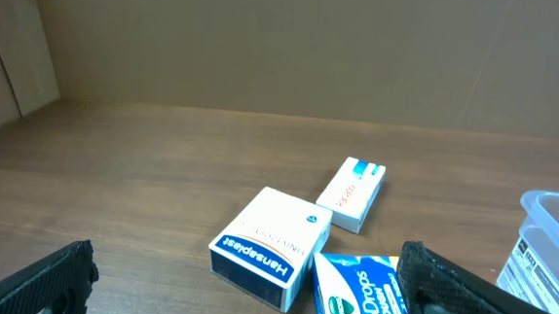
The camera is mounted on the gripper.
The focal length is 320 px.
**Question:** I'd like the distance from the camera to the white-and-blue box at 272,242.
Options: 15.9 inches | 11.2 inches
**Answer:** 11.2 inches

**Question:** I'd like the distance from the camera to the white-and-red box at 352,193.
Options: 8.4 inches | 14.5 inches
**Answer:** 14.5 inches

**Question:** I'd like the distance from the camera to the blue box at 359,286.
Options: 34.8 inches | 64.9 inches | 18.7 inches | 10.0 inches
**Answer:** 10.0 inches

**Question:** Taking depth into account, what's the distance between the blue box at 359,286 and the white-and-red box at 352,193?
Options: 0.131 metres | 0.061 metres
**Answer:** 0.131 metres

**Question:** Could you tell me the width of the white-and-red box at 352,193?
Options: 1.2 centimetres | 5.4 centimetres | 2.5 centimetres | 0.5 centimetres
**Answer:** 5.4 centimetres

